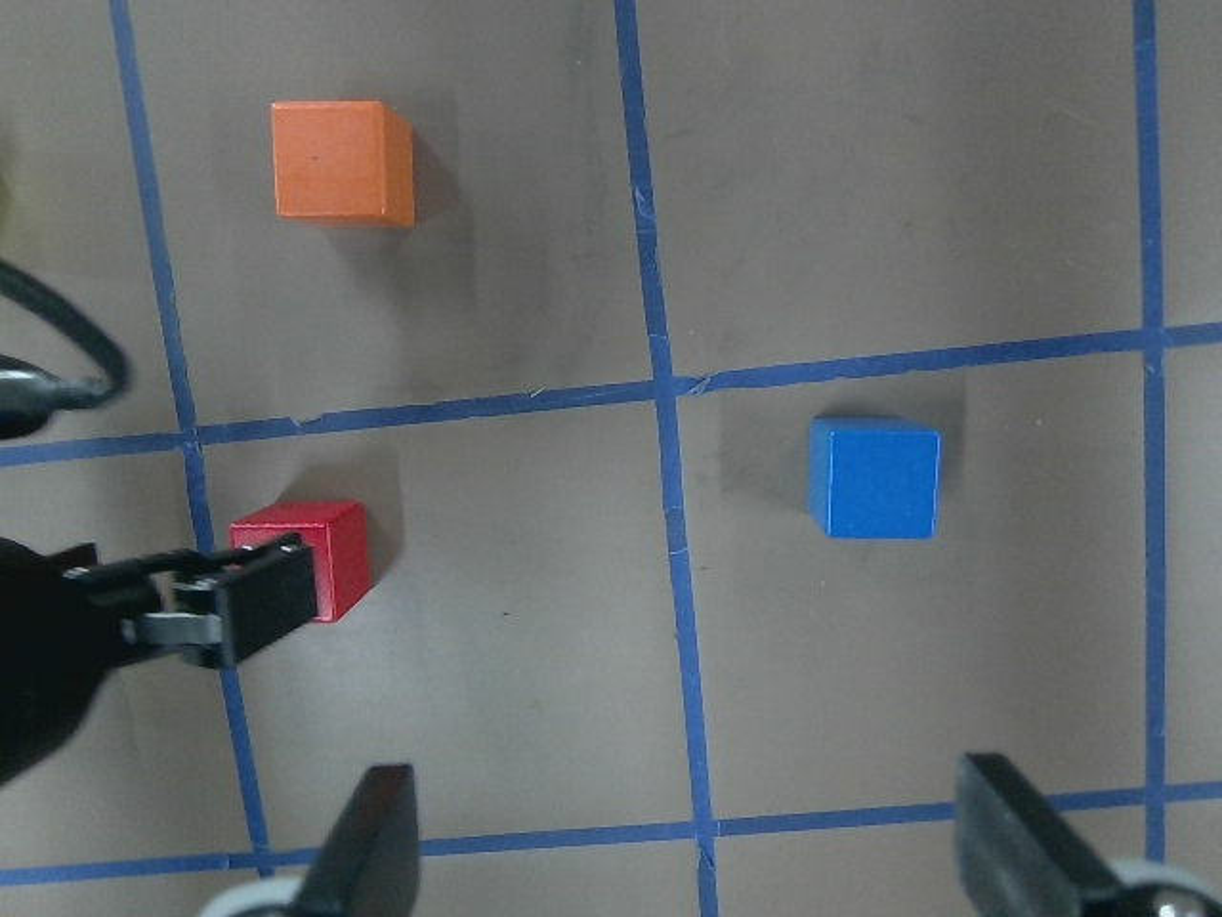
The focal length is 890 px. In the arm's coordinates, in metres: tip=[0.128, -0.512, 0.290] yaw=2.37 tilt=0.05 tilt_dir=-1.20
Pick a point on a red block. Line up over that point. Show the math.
Red block: at (329, 526)
Spot straight below the gripper: (667, 519)
Error right in the picture ≈ -0.158 m
Error up in the picture ≈ 0.006 m
Picture right, in the arm's axes = (cos(yaw), sin(yaw)) = (cos(2.37), sin(2.37)) = (-0.717, 0.697)
Picture up, in the arm's axes = (-sin(yaw), cos(yaw)) = (-0.697, -0.717)
Move = error right × picture right + error up × picture up = -0.158 × (-0.717, 0.697) + 0.006 × (-0.697, -0.717) = (0.109, -0.114) m
Goal = tip + move = (0.128, -0.512) + (0.109, -0.114) = (0.237, -0.626) m
Length of the move = √(0.109² + (-0.114)²) = 0.158 m
Lined up already (within 0.02 m)? 0.158 ≥ 0.02, so no
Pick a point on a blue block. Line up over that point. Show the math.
Blue block: at (871, 463)
Spot straight below the gripper: (667, 519)
Error right in the picture ≈ 0.090 m
Error up in the picture ≈ 0.032 m
Picture right, in the arm's axes = (cos(yaw), sin(yaw)) = (cos(2.37), sin(2.37)) = (-0.717, 0.697)
Picture up, in the arm's axes = (-sin(yaw), cos(yaw)) = (-0.697, -0.717)
Move = error right × picture right + error up × picture up = 0.090 × (-0.717, 0.697) + 0.032 × (-0.697, -0.717) = (-0.087, 0.040) m
Goal = tip + move = (0.128, -0.512) + (-0.087, 0.040) = (0.041, -0.472) m
Length of the move = √((-0.087)² + 0.040²) = 0.096 m
Lined up already (within 0.02 m)? 0.096 ≥ 0.02, so no
